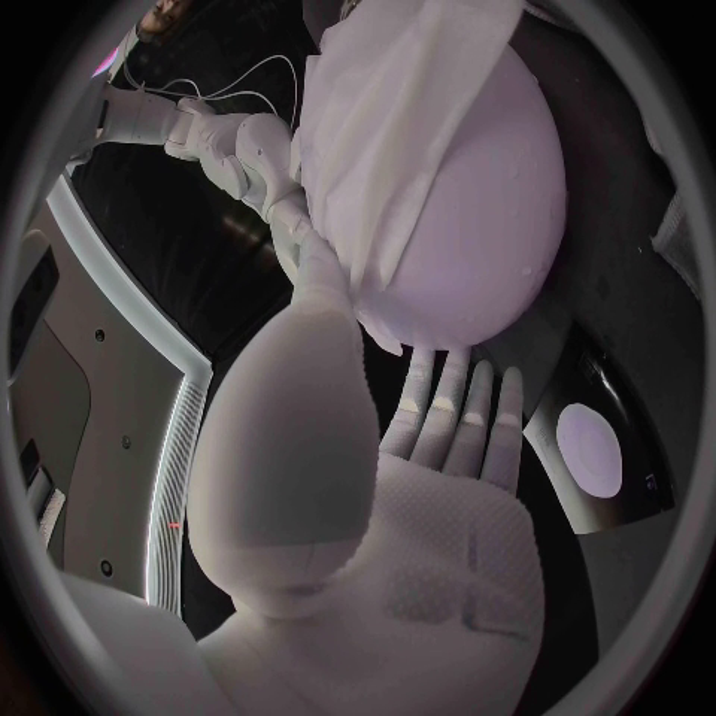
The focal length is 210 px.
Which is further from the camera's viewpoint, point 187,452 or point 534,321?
point 187,452

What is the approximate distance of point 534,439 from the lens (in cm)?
19.8

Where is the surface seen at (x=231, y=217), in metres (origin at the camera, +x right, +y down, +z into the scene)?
(-0.682, -0.593, 0.832)

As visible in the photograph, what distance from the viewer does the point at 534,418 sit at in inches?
7.56

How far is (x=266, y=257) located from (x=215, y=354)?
74.4cm

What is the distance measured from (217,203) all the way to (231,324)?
632 millimetres

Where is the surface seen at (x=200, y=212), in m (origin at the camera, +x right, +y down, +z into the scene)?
(-0.850, -0.615, 0.756)

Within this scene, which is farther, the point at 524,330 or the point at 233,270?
the point at 233,270

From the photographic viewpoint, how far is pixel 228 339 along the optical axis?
4.054 ft

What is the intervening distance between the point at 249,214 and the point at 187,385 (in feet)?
3.17

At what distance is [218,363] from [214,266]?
592 millimetres

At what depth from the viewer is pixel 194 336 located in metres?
1.16

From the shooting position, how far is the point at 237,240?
2.994 ft

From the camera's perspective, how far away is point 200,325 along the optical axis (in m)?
1.13

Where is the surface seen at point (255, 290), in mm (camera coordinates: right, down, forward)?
(-649, -335, 1105)

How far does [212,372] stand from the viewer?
1.27m

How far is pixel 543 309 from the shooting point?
0.14 meters

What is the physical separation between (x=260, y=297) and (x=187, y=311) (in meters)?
0.55

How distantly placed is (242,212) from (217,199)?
153 mm

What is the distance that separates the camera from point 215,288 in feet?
3.35
